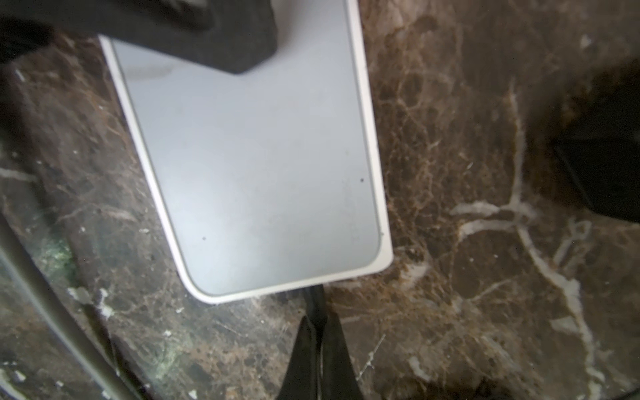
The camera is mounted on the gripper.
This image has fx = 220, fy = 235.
Operator: is pixel x=121, y=318 behind pixel x=258, y=273 depth-wise
Robot: Yes
Operator: Can you tell if the thin dark plug at x=314, y=297 is more than 10 cm away from the camera?
Robot: No
Operator: Based on this photo, what's the distance between pixel x=532, y=318 and the thin dark plug at x=314, y=297 in centimeters? Digits only.
Robot: 10
Operator: Calculate the distance from pixel x=295, y=86 to pixel x=293, y=282. Use centimeters. Digits only.
Robot: 6
